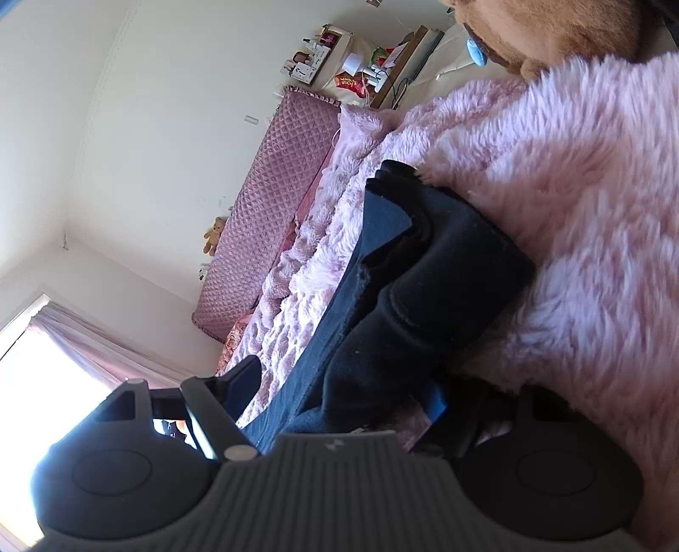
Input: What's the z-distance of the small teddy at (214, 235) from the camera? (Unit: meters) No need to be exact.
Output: 2.3 m.
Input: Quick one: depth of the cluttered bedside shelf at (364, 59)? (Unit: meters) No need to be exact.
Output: 1.1 m.
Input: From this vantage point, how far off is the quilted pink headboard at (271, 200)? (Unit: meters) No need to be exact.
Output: 2.0 m.
